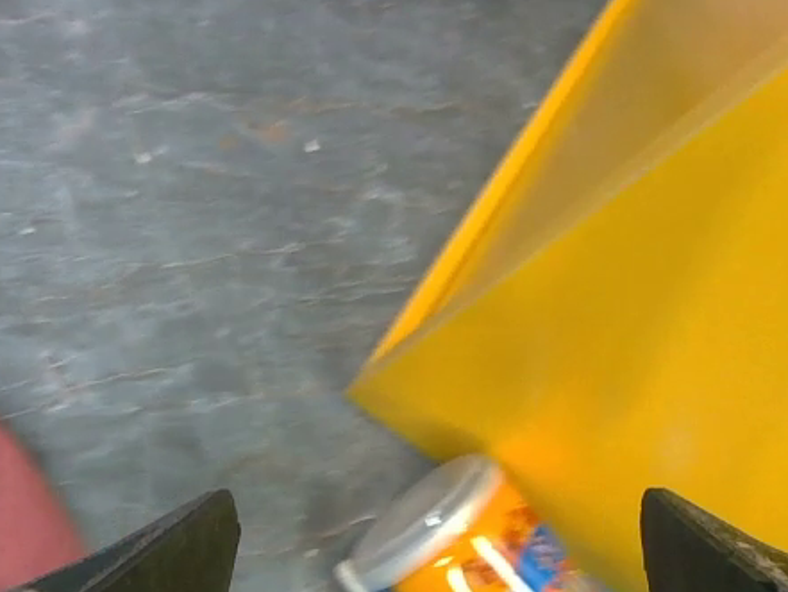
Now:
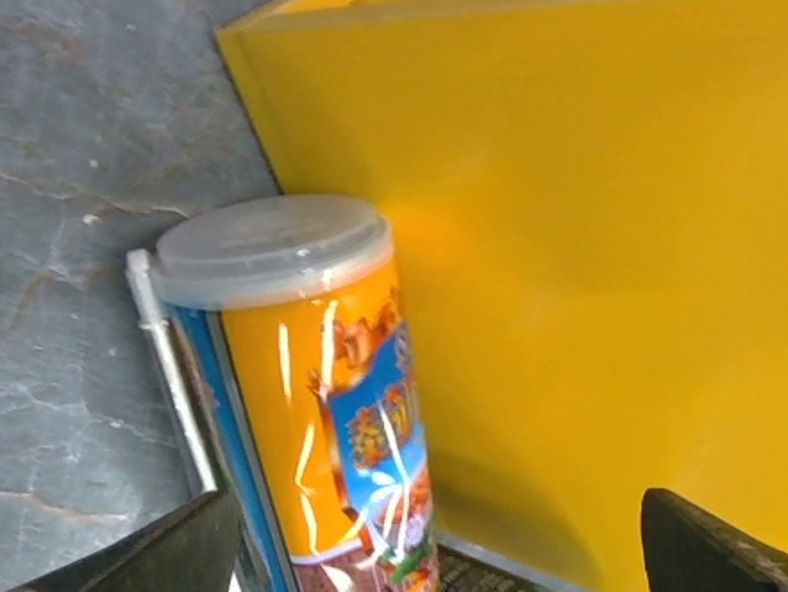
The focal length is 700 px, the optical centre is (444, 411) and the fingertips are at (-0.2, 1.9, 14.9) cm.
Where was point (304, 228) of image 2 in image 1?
[432, 498]
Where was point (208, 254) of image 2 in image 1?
[380, 546]
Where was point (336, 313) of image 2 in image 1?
[463, 555]
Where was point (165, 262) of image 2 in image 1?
[358, 563]
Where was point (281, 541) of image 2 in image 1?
out of view
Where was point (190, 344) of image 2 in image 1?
out of view
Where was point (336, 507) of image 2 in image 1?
out of view
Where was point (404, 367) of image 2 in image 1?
[553, 565]
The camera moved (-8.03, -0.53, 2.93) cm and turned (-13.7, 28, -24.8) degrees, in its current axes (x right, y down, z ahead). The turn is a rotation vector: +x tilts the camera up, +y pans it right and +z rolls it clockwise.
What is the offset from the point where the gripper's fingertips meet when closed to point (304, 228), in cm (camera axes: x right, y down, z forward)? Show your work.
Same point in image 1: (432, 498)
Lens distortion: small
Corrected for the turn = (432, 498) rotated by (13.7, -28, 24.8) degrees = (63, 234)
Shift in x = 63 − 304 = -241 px
Pixels from centre = 63 − 444 = -381 px
Depth = (focal length × move right − pixels from centre × move ahead) ÷ shift = (700 × (-8.03) − (-381) × 2.93) ÷ (-241) = (-5621 − (-1116.33)) ÷ (-241) = -4504.67 ÷ (-241) = 18.7 cm
Right of the camera = (x − centre x) × depth ÷ focal length = (304 − 444) × 18.7 ÷ 700 = -3.7 cm
Down from the camera = (y − centre y) × depth ÷ focal length = (228 − 411) × 18.7 ÷ 700 = -4.9 cm
Offset = (right, down, depth) − fingertips = (-3.7, -4.9, 18.7) − (-0.2, 1.9, 14.9) = (-3.5, -6.8, 3.8) cm
Between the fingers? no
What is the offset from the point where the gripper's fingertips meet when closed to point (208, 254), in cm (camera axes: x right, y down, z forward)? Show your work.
Same point in image 1: (380, 546)
Lens distortion: small
Corrected for the turn = (380, 546) rotated by (13.7, -28, 24.8) degrees = (-26, 258)
Shift in x = -26 − 208 = -234 px
Pixels from centre = -26 − 444 = -470 px
Depth = (focal length × move right − pixels from centre × move ahead) ÷ shift = (700 × (-8.03) − (-470) × 2.93) ÷ (-234) = (-5621 − (-1377.1)) ÷ (-234) = -4243.9 ÷ (-234) = 18.1 cm
Right of the camera = (x − centre x) × depth ÷ focal length = (208 − 444) × 18.1 ÷ 700 = -6.1 cm
Down from the camera = (y − centre y) × depth ÷ focal length = (254 − 411) × 18.1 ÷ 700 = -4.1 cm
Offset = (right, down, depth) − fingertips = (-6.1, -4.1, 18.1) − (-0.2, 1.9, 14.9) = (-5.9, -6.0, 3.2) cm
Between the fingers? no
